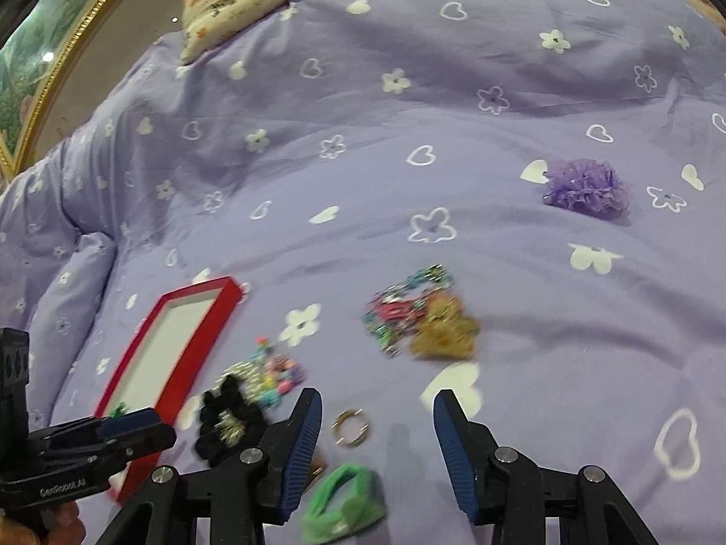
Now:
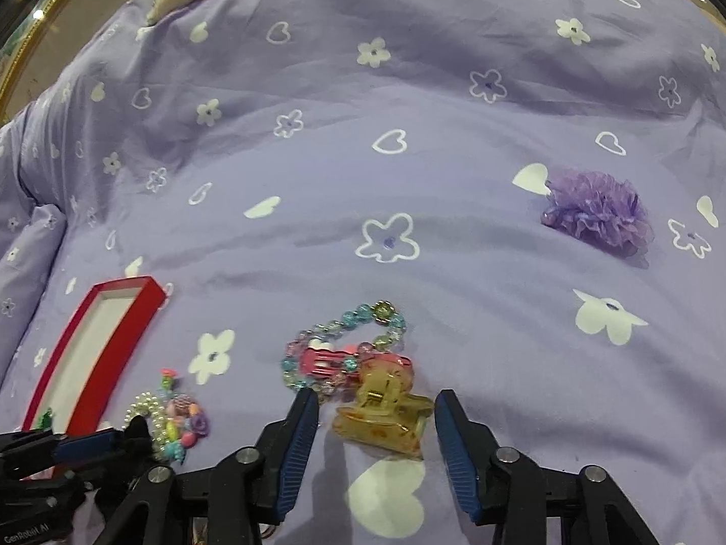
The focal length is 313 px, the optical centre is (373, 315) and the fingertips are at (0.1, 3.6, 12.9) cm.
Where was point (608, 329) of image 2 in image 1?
[595, 264]
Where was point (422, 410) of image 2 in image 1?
[471, 330]
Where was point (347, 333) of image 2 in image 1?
[411, 290]
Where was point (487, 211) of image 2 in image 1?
[503, 200]
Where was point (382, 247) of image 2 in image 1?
[428, 233]
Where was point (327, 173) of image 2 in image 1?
[374, 184]
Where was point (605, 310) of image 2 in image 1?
[591, 252]
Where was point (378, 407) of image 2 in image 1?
[442, 327]
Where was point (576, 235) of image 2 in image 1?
[570, 208]
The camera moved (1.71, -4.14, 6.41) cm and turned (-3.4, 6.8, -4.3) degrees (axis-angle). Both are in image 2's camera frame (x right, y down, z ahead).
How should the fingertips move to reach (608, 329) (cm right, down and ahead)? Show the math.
In image 1: (595, 264)
Lens distortion: too large to triangulate
Depth by eye ≈ 12.1 cm
Right of the camera ≈ 11.5 cm
Down from the camera ≈ 0.7 cm
Offset = (right, down, depth) - fingertips = (11.5, 0.7, 12.1) - (0.1, 3.6, 12.9) = (11.4, -2.9, -0.8) cm
Is that point where the fingertips would close? no
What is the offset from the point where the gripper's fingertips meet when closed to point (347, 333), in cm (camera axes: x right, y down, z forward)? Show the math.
In image 1: (411, 290)
Lens distortion: small
Corrected for the turn = (411, 290) rotated by (3.4, -6.8, 4.3) degrees = (376, 273)
Shift in y = 273 - 333 = -60 px
Pixels from centre = 273 - 315 = -42 px
Depth = (focal length · move down - pixels from centre · move ahead) / shift = (313 · (-4.14) - (-42) · 6.41) / (-60) = (-1295.82 - (-269.22)) / (-60) = -1026.6 / (-60) = 17.1 cm
Right of the camera = (x - centre x) · depth / focal length = (347 - 373) · 17.1 / 313 = -1.4 cm
Down from the camera = (y - centre y) · depth / focal length = (333 - 315) · 17.1 / 313 = 1.0 cm
Offset = (right, down, depth) - fingertips = (-1.4, 1.0, 17.1) - (0.1, 3.6, 12.9) = (-1.5, -2.6, 4.2) cm
Is that point where the fingertips would close? no
